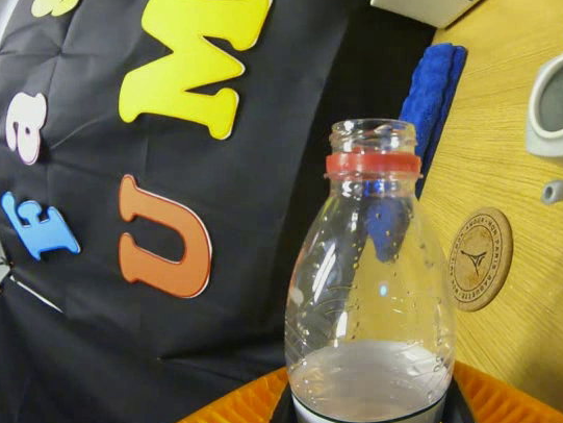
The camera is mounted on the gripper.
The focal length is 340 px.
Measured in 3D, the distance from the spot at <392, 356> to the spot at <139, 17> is 81.9 cm.
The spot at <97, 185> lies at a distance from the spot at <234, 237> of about 40.4 cm.
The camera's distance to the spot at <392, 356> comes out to 8.7 cm.
